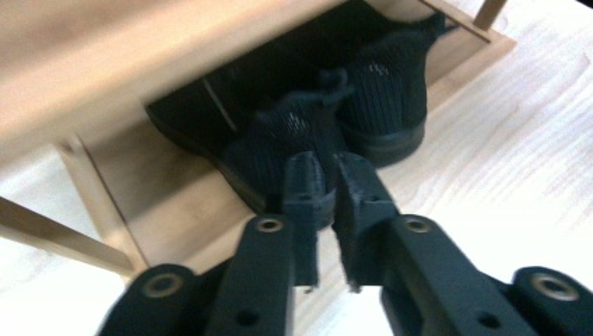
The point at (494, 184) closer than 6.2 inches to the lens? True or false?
false
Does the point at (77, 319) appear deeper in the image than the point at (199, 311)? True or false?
true
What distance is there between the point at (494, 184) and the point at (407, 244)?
10.3 inches
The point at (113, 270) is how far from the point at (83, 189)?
3.8 inches
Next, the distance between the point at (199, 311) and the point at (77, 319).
9.2 inches
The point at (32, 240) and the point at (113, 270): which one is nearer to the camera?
the point at (32, 240)
